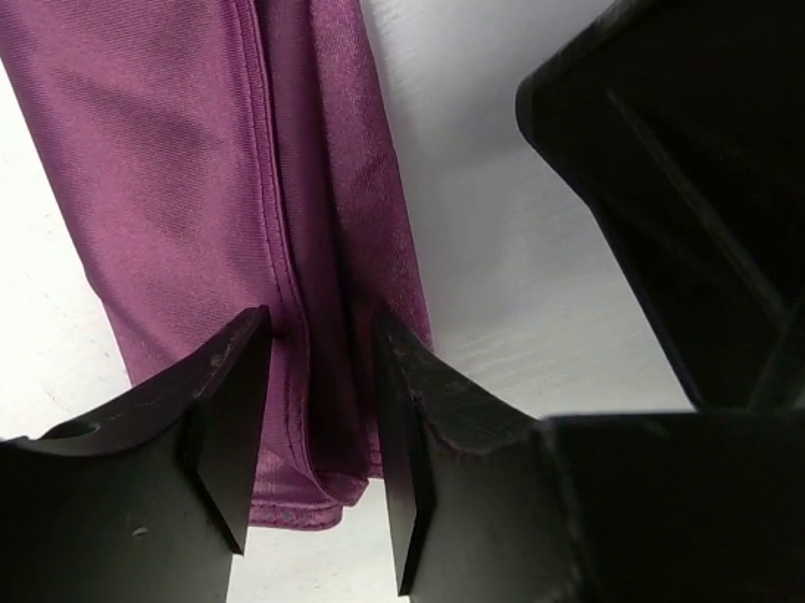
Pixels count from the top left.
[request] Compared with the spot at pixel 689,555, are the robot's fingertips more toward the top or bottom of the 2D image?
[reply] top
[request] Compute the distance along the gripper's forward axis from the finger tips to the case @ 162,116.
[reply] approximately 3.7 centimetres
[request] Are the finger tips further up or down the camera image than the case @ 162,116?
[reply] down
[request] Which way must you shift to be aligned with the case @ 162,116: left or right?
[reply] left
